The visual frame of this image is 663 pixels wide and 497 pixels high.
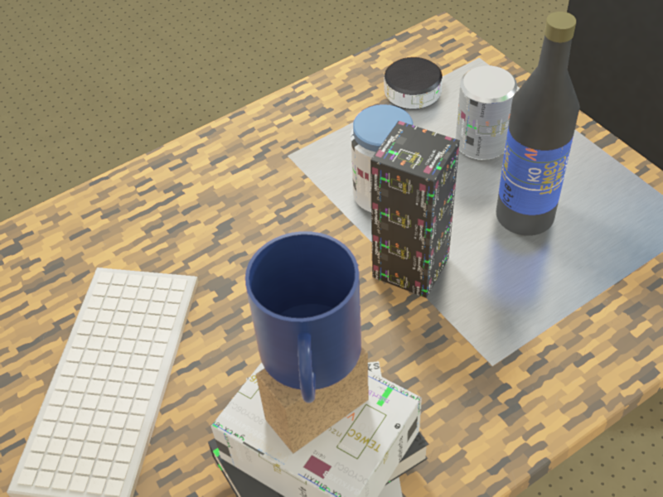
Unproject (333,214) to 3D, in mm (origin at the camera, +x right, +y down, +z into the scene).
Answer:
(3, -44, 1156)

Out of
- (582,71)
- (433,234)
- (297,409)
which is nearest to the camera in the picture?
(297,409)

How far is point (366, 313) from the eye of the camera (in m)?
1.052

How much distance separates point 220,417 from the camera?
823 millimetres

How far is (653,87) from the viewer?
1560mm

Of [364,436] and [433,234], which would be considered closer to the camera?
[364,436]

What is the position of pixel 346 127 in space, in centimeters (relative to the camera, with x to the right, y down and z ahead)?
(2.2, -17.5, 126.3)

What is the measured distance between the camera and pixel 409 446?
0.868 metres

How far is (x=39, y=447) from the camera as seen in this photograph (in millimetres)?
938

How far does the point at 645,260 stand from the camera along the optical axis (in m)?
1.084

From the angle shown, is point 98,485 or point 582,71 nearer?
point 98,485

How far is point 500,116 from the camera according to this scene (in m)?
1.145

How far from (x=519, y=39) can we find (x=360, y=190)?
1519 mm

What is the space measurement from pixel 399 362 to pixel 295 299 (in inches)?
10.24

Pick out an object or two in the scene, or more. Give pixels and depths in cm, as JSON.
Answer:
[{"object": "bottle", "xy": [539, 136], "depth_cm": 98.7}, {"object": "can", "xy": [413, 83], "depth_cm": 126.5}, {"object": "keyboard", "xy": [107, 388], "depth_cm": 98.2}, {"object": "box", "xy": [413, 206], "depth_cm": 95.0}]

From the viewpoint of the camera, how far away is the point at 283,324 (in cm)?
67.1

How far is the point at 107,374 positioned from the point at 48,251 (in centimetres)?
23.1

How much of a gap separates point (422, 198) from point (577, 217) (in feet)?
0.982
